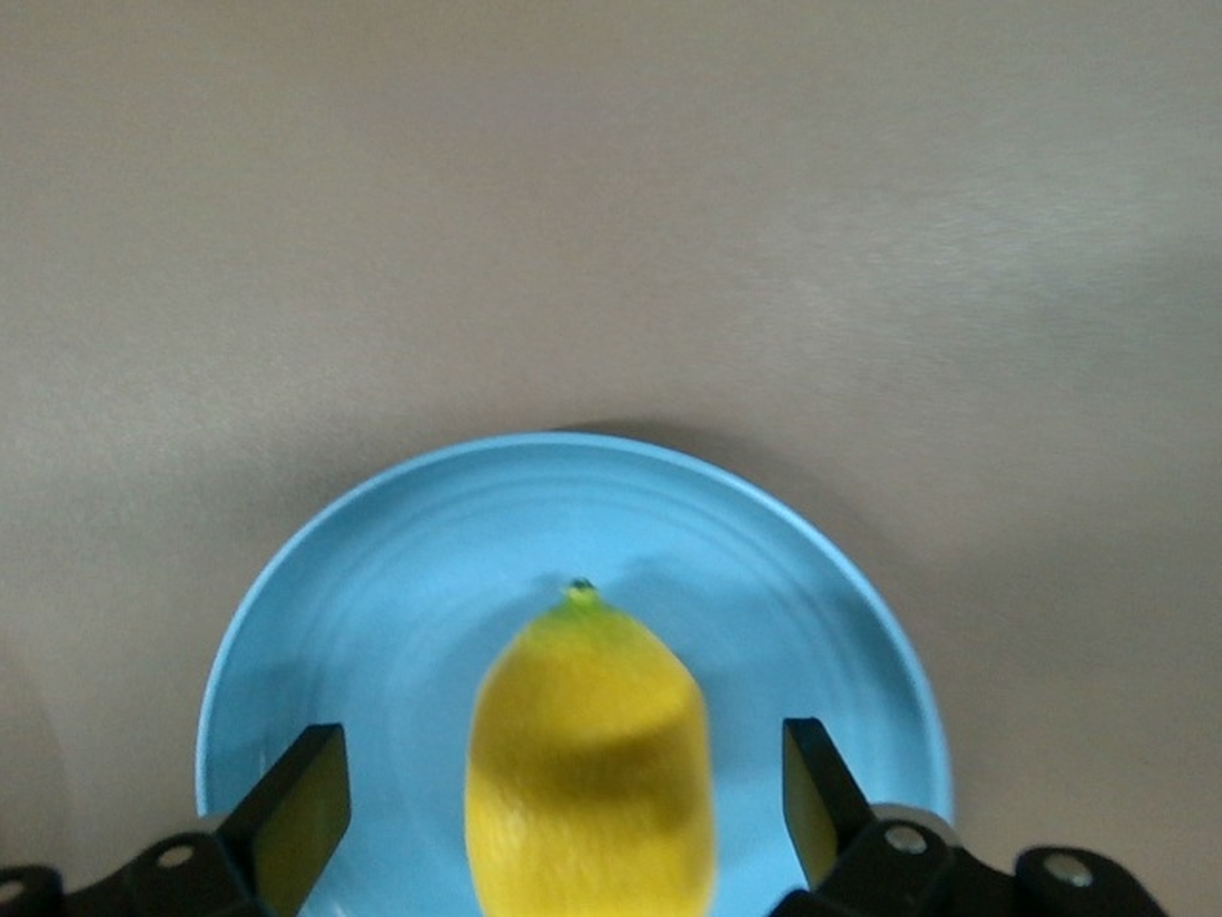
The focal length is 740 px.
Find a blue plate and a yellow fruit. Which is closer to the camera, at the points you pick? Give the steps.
Blue plate: pixel (375, 621), depth ≈ 20.5 cm
Yellow fruit: pixel (587, 753), depth ≈ 15.4 cm
Comparison: 15.4 < 20.5
Closer: yellow fruit
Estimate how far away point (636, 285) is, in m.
0.203
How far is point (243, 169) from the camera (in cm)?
20.7
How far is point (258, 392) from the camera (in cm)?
21.4
